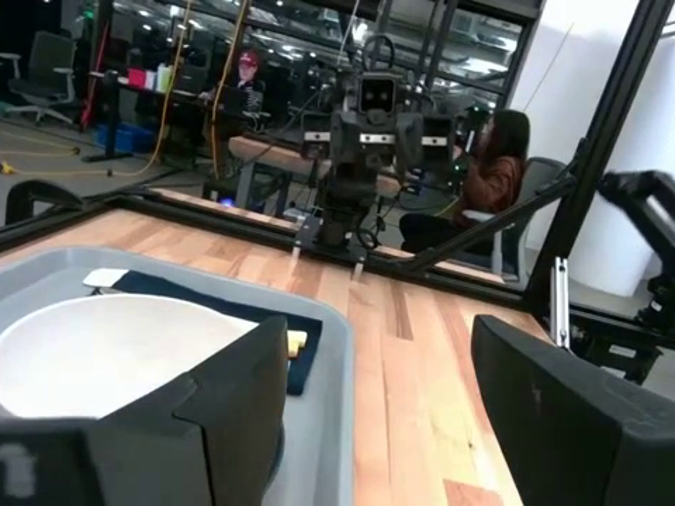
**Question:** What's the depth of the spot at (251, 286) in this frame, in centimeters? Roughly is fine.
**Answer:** roughly 55cm

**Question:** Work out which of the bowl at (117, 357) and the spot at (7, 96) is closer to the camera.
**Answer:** the bowl at (117, 357)

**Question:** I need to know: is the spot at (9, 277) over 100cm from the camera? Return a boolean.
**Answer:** false

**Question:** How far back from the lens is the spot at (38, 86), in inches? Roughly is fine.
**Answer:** roughly 159in

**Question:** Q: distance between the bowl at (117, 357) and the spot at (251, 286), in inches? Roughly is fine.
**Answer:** roughly 9in

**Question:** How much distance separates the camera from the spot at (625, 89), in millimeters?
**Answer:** roughly 684mm

